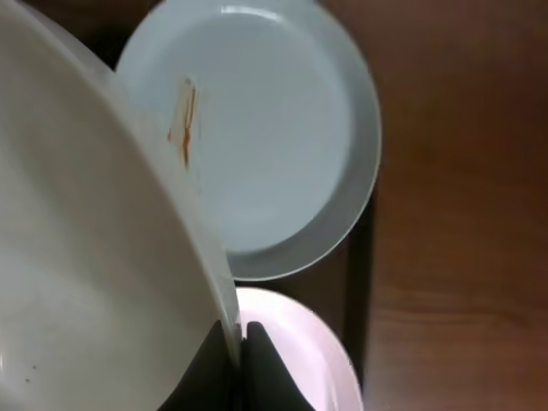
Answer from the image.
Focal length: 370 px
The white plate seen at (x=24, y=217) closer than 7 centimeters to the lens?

nope

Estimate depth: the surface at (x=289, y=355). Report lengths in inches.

10.1 inches

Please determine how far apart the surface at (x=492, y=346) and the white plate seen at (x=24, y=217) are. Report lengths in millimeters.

400 millimeters

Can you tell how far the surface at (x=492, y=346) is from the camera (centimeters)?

36.3 centimeters

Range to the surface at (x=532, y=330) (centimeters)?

39.1 centimeters

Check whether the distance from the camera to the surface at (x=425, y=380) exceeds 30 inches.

nope

